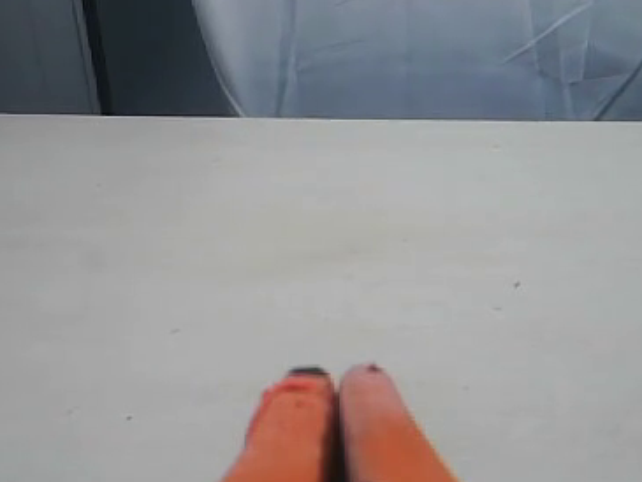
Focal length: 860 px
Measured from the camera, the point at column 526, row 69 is 75.4 centimeters away.
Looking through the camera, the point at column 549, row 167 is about 63.1 centimeters away.
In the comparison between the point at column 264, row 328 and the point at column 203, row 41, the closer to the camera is the point at column 264, row 328.
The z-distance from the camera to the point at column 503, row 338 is 45.7 centimeters.
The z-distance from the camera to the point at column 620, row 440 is 39.3 centimeters.
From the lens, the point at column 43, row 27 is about 107.0 centimeters away.
